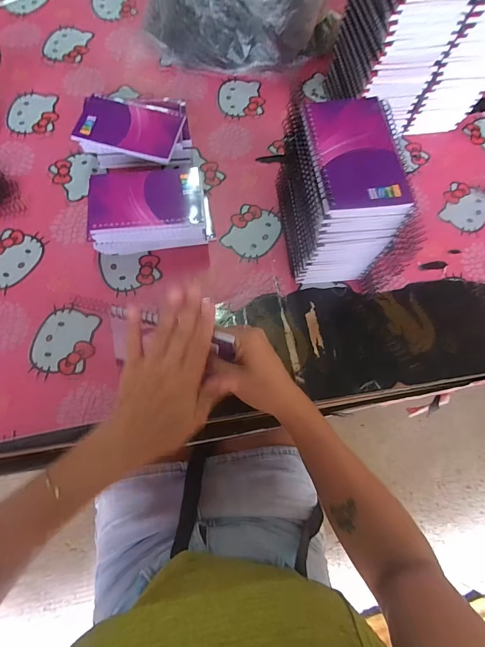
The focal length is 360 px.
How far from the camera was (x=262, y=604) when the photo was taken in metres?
0.249

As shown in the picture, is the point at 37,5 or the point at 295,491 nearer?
the point at 295,491

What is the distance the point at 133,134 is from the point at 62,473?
41.2cm

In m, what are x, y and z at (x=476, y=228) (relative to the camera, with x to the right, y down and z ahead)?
(0.336, -0.136, 0.514)

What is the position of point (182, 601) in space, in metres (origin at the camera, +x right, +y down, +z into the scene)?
(-0.044, 0.201, 0.258)

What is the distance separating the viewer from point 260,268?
18.73 inches

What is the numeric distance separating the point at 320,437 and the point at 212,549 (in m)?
0.199

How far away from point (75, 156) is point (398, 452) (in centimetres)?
131.0

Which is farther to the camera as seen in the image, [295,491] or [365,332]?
[295,491]

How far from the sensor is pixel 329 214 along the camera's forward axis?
0.327 m

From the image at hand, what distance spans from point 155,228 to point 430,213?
39.0cm

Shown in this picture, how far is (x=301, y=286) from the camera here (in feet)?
1.552

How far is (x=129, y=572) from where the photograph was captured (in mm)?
459

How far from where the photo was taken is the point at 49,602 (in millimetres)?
1088

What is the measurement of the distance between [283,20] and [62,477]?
0.645 m

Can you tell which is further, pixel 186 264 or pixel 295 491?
pixel 295 491

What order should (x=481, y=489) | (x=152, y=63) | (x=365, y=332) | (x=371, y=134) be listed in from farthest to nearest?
(x=481, y=489) > (x=152, y=63) > (x=365, y=332) > (x=371, y=134)

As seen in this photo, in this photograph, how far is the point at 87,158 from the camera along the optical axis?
52.3 centimetres

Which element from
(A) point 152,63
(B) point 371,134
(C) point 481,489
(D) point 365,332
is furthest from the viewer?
(C) point 481,489

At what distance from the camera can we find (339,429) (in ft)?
4.156

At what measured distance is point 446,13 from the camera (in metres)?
0.402

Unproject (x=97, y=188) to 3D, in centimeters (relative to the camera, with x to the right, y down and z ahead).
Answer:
(-17.8, -16.5, 43.7)

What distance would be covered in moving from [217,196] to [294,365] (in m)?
0.262
